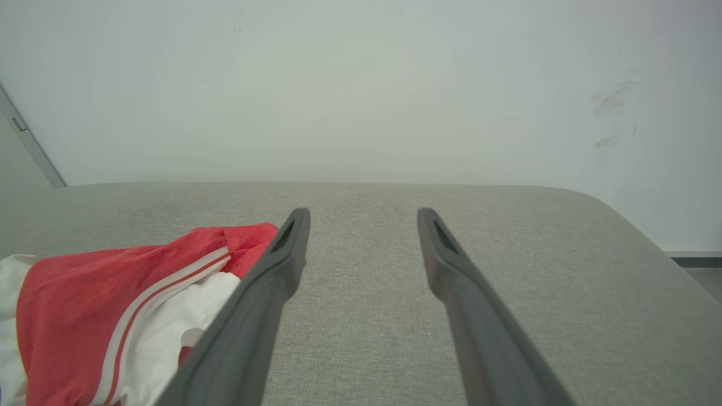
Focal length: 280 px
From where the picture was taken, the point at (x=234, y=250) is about 30.6 cm away.
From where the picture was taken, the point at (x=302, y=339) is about 23.5 cm away.
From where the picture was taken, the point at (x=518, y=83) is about 52.6 cm away.
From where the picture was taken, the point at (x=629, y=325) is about 23.8 cm away.
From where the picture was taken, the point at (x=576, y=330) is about 23.6 cm away.
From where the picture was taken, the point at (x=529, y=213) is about 38.9 cm away.
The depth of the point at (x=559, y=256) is 31.1 cm.
